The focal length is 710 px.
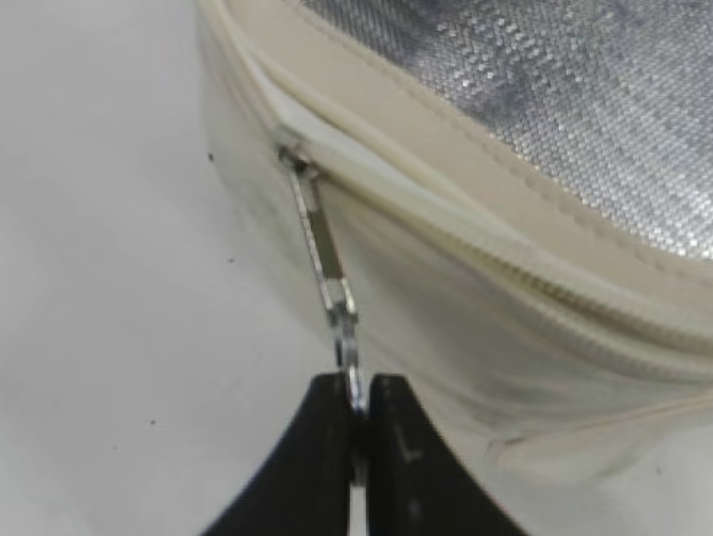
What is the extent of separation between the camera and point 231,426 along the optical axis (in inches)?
9.55

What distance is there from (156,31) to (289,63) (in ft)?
0.764

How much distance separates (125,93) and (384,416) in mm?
262

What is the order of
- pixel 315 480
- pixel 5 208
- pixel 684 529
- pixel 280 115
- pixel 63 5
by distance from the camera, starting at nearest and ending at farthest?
1. pixel 315 480
2. pixel 280 115
3. pixel 684 529
4. pixel 5 208
5. pixel 63 5

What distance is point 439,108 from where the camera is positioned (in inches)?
5.08

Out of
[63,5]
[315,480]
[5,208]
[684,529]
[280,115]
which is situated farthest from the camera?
[63,5]

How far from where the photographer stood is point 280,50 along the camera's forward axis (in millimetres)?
135

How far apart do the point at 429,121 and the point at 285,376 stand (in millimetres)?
143

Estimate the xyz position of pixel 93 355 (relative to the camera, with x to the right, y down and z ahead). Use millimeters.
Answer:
(-95, 31, 259)

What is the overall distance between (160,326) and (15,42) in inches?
6.99

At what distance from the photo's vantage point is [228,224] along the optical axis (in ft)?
0.923

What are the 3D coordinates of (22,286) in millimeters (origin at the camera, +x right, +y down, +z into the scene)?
(-128, 7, 274)

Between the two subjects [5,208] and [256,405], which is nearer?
[256,405]

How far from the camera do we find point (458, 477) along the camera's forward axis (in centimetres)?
8.8

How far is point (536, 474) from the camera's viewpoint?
0.228m

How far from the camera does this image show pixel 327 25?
0.142 m

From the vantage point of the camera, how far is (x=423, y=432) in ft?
0.322

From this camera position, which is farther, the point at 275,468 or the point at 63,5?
the point at 63,5

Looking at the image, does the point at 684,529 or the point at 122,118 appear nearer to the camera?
the point at 684,529

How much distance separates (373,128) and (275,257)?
0.152 metres

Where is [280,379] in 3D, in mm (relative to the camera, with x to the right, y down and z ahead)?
(-26, 39, 249)

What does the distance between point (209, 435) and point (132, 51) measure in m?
0.190

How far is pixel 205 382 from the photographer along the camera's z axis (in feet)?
0.823
